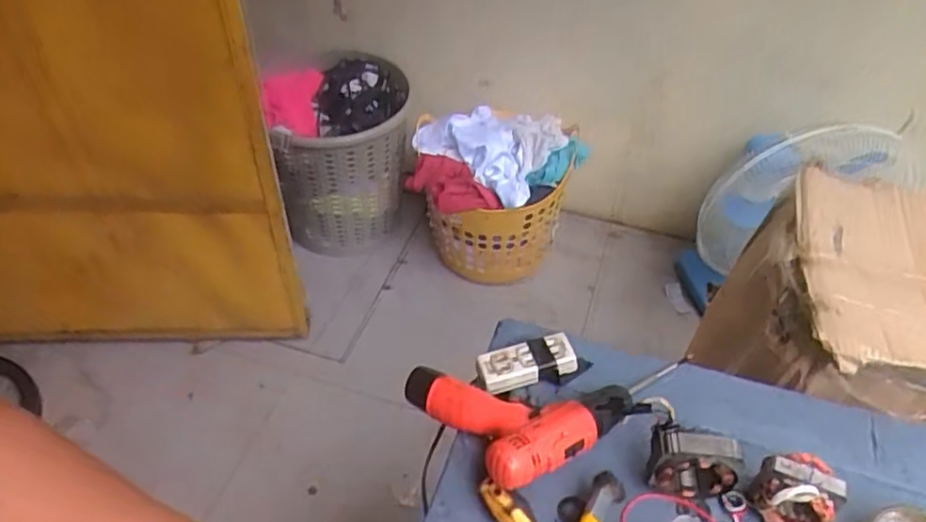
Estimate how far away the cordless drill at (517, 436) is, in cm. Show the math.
Opposite edges: (403, 391), (629, 413)
True size ~ 24.3 cm
Size in the image = sqrt((629 - 403)**2 + (413 - 391)**2) = 227 px
Focal length ~ 690 px
Depth = focal length * true size / size in the image = 690 * 24.3 / 227 = 73.9 cm
